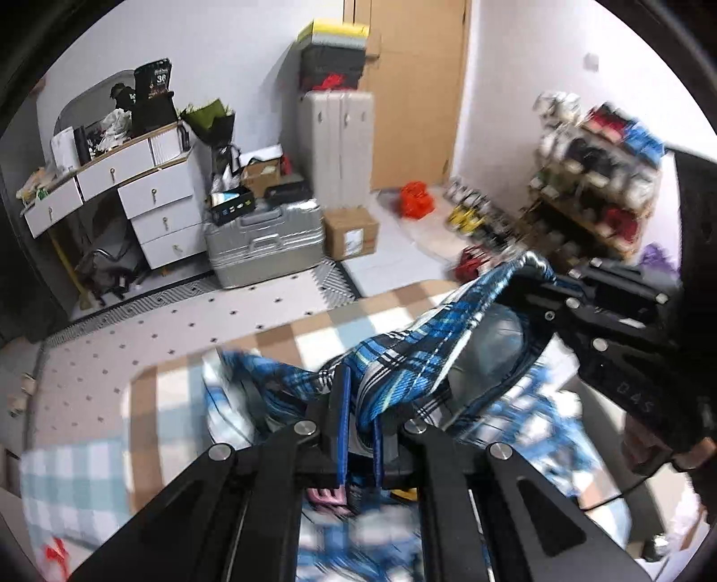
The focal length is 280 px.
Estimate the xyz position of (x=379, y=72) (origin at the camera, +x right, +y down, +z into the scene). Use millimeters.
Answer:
(122, -1304, 1128)

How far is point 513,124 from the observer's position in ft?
3.821

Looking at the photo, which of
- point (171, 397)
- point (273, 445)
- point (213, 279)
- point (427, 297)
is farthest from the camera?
point (213, 279)

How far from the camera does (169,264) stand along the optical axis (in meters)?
1.141

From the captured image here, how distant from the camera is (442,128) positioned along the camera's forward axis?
1.507m

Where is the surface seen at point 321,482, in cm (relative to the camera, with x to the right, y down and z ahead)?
(-1.1, 5.1, 6.9)

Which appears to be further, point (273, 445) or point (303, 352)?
point (303, 352)

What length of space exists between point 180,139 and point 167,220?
1.128ft

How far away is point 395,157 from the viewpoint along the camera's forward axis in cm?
157.4

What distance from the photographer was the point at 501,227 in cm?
132.7

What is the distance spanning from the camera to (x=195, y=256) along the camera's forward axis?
3.889 feet

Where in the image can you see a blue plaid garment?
(403, 358)

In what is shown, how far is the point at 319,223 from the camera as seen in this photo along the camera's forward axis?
981mm

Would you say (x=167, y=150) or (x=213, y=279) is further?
(x=213, y=279)

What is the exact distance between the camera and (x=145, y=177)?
2.436ft

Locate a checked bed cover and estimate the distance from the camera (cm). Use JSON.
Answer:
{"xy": [286, 340], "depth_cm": 37.9}

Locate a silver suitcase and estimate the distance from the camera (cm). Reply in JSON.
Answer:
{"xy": [264, 241], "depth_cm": 94.0}

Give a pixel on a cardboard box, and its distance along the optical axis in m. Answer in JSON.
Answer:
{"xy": [352, 232], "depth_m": 1.116}

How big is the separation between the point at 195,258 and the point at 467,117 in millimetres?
1894

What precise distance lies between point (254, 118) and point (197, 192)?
0.551 m

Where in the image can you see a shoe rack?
(596, 178)

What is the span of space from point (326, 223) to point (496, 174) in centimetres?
117.2
